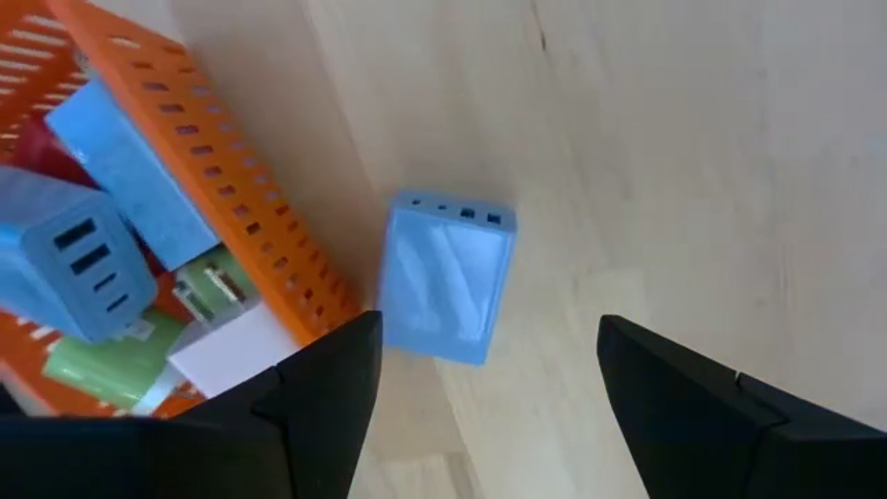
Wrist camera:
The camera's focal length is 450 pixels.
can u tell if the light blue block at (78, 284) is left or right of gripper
left

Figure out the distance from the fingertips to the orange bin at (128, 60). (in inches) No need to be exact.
5

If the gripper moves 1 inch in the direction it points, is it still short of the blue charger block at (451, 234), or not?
yes

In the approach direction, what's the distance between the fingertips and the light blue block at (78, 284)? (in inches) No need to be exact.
1

